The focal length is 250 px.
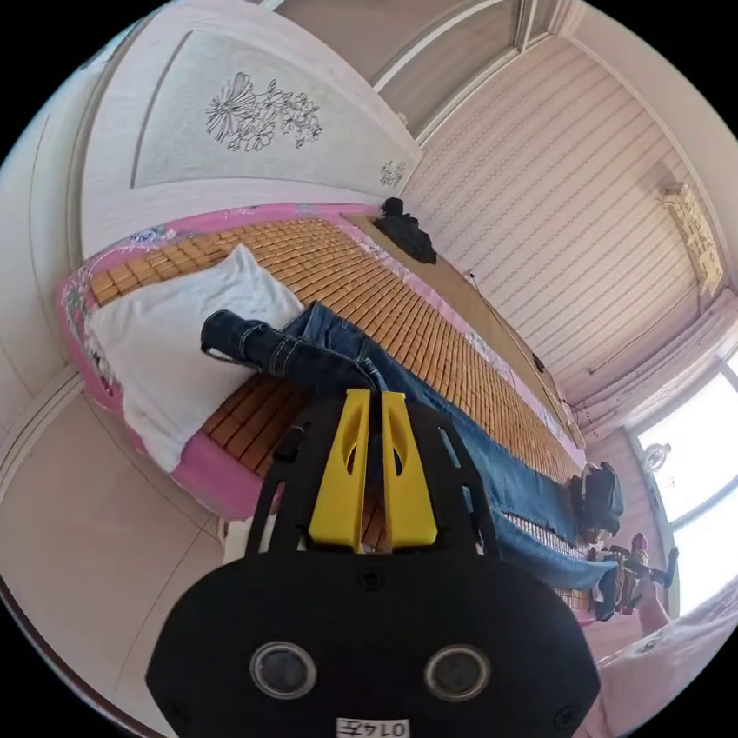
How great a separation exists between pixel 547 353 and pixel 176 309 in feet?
8.205

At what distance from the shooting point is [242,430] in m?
0.291

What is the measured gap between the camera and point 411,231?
1.385 m

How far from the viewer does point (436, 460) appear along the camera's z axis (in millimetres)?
80

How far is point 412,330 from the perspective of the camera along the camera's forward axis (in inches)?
28.62

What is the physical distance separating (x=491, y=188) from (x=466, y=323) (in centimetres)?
125.9

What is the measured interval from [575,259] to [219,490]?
7.890 ft

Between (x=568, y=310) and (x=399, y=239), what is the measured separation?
5.199 feet

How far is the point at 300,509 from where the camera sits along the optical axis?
0.208 feet

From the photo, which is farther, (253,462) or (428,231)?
(428,231)

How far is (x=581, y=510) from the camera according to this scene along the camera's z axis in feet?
2.245

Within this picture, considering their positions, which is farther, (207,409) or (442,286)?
(442,286)

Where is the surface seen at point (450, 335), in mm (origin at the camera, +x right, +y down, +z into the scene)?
(308, -131, 895)

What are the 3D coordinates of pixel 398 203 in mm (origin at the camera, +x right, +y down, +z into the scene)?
(195, -1173, 1520)

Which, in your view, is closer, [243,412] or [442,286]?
[243,412]

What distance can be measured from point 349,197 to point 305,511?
1388 millimetres

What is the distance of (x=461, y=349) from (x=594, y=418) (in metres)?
2.037

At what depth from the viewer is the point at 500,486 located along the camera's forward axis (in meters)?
0.528

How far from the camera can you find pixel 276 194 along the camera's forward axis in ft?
2.173

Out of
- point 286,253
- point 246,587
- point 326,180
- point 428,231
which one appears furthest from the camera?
point 428,231

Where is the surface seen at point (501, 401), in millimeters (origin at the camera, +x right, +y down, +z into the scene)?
(496, 116, 835)

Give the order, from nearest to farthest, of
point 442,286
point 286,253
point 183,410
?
point 183,410
point 286,253
point 442,286

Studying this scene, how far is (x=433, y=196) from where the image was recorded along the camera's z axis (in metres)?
1.597
